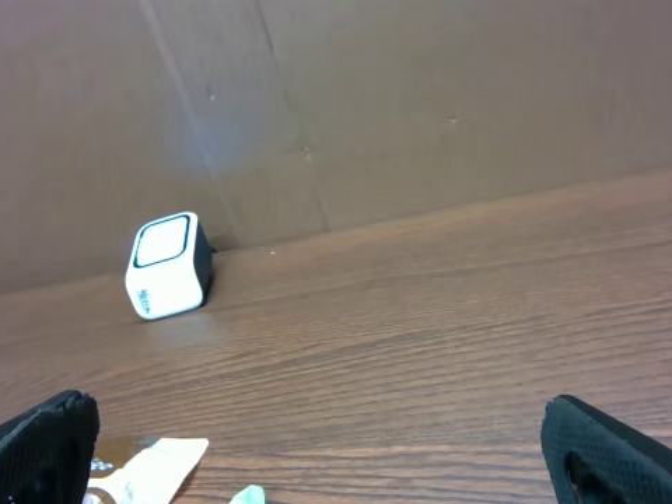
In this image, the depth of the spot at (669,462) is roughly 6.5 centimeters.
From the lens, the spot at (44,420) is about 7.7 centimeters away.
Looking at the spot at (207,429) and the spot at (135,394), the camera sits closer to the spot at (207,429).
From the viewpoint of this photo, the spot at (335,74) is 56.2 centimeters away.
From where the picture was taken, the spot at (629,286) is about 38.2 centimeters away.
